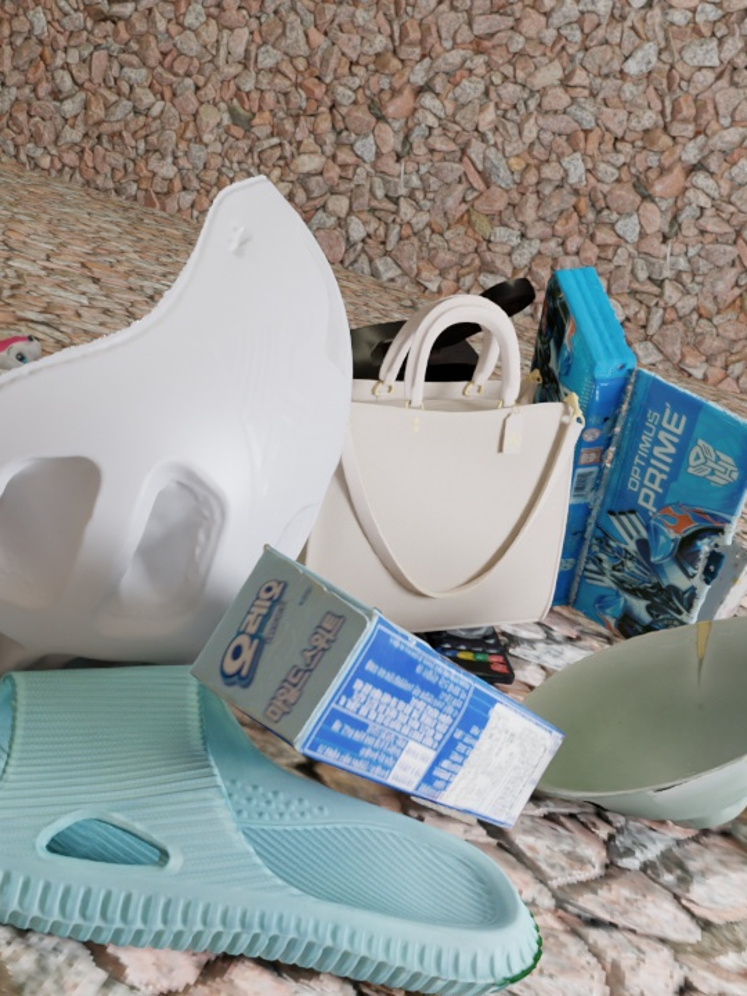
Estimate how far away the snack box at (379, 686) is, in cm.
51.4
